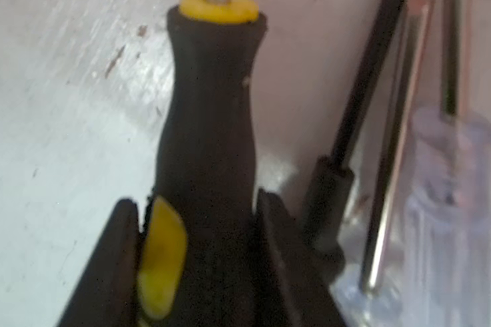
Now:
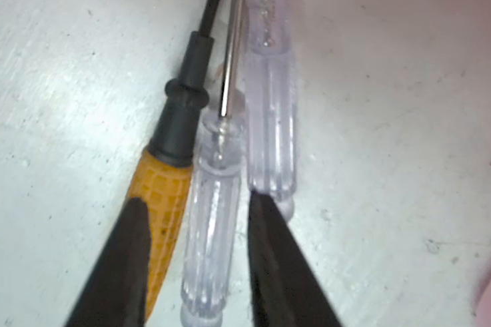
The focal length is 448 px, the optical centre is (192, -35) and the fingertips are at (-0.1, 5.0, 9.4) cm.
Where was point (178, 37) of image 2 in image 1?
[299, 160]
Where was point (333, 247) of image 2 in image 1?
out of view
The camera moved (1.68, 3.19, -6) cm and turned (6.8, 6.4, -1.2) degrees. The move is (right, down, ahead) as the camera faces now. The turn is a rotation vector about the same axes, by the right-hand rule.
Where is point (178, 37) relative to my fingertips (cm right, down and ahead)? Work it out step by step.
Match in image 1: (299, 160)
Lens distortion: small
With the camera's turn undone = (299, 160) rotated by (-6.8, -6.4, 1.2) degrees = (247, 224)
Shift in y = 224 − 37 = 187 px
Pixels from centre = 224 − (-35) = 259 px
Depth = (focal length × move down − pixels from centre × move ahead) / shift = (448 × 3.19 − 259 × (-6)) / 187 = (1429.12 − (-1554)) / 187 = 2983.12 / 187 = 16.0 cm
Right of the camera ≈ -0.5 cm
Down from the camera ≈ 2.4 cm
From the fingertips = (right, down, depth) − fingertips = (-0.5, 2.4, 16.0) − (-0.1, 5.0, 9.4) = (-0.4, -2.6, 6.6) cm
Is that point where the fingertips would close? no
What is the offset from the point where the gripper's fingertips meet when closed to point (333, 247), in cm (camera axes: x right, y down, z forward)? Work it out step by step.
Match in image 1: out of view, so can't triangulate
Estimated depth ≈ 16.3 cm
Right of the camera ≈ 5.2 cm
Down from the camera ≈ 9.6 cm
From the fingertips = (right, down, depth) − fingertips = (5.2, 9.6, 16.3) − (-0.1, 5.0, 9.4) = (5.3, 4.6, 6.9) cm
Is that point where the fingertips would close? no
